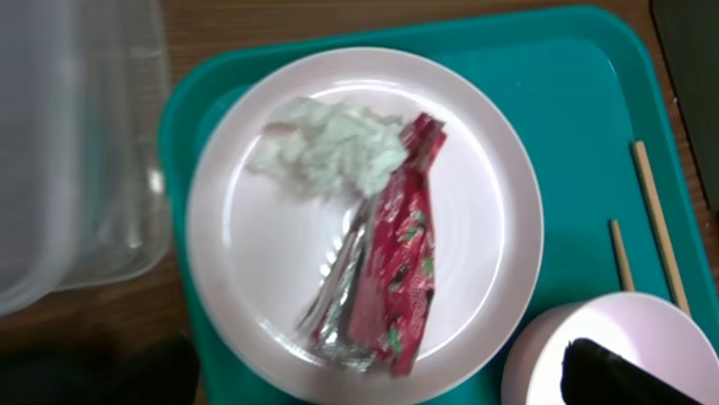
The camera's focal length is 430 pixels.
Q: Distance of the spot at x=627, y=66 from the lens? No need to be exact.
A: ~27 centimetres
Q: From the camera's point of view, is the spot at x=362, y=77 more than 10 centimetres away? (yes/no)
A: Yes
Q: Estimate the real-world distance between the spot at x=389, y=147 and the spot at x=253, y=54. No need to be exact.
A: ~9 centimetres
